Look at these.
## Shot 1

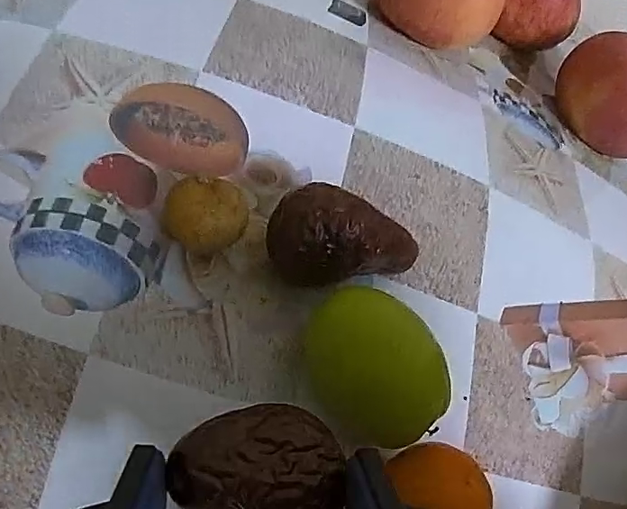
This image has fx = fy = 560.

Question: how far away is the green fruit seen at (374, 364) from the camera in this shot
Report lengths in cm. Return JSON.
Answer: {"answer_cm": 15.1}

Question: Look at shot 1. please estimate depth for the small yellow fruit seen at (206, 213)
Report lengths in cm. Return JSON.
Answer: {"answer_cm": 16.6}

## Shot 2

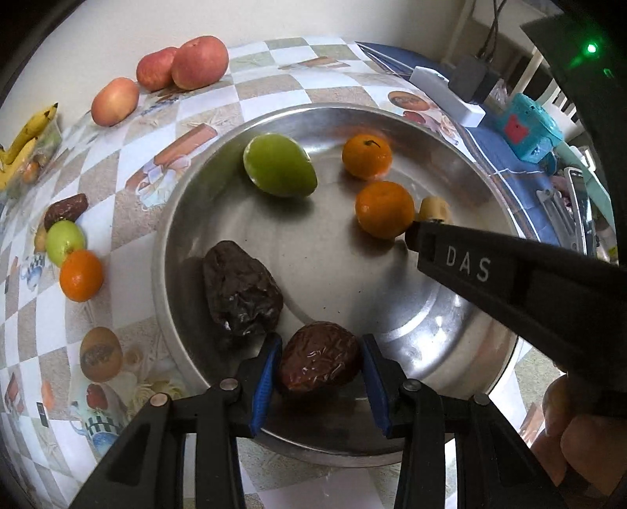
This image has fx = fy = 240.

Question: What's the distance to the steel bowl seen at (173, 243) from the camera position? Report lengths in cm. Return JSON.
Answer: {"answer_cm": 11.1}

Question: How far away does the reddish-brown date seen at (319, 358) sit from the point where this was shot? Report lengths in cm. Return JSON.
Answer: {"answer_cm": 9.9}

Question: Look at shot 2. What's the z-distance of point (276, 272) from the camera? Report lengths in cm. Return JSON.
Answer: {"answer_cm": 14.0}

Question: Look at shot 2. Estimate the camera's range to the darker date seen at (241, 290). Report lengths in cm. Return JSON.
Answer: {"answer_cm": 10.6}

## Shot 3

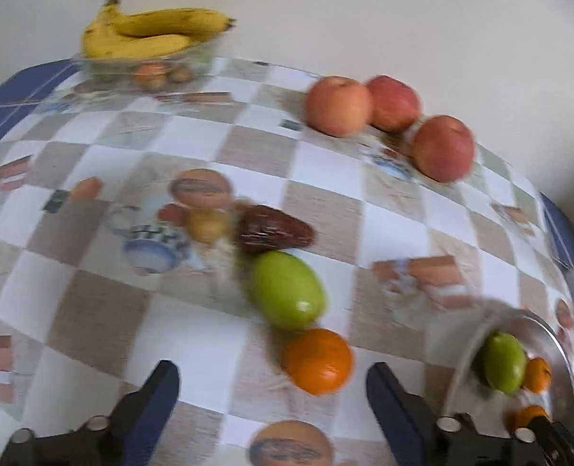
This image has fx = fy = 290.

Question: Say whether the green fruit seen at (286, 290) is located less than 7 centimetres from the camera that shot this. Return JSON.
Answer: {"answer": false}

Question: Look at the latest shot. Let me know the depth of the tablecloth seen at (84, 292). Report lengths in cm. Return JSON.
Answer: {"answer_cm": 16.2}

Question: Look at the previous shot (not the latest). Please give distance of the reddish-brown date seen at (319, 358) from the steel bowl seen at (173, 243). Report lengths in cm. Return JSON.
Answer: {"answer_cm": 9.5}

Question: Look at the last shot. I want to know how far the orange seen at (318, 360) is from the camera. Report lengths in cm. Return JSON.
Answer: {"answer_cm": 14.2}

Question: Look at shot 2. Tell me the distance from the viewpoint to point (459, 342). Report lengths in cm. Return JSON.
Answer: {"answer_cm": 13.2}

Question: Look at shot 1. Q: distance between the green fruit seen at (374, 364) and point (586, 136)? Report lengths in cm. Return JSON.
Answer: {"answer_cm": 23.4}

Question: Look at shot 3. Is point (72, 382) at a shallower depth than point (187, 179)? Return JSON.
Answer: {"answer": true}

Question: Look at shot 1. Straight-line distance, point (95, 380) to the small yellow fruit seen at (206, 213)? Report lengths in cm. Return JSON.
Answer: {"answer_cm": 6.0}

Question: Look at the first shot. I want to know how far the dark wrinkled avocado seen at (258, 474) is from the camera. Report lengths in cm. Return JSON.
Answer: {"answer_cm": 11.3}

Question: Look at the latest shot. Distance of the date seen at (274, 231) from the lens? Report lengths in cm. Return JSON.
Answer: {"answer_cm": 18.6}

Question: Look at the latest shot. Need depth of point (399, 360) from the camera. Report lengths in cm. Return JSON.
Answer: {"answer_cm": 18.0}

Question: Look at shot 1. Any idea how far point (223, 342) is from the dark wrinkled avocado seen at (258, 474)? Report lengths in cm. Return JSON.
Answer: {"answer_cm": 6.3}

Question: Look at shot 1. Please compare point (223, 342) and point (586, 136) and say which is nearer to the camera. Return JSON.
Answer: {"answer": "point (223, 342)"}

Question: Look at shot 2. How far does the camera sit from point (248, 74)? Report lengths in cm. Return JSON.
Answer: {"answer_cm": 21.9}

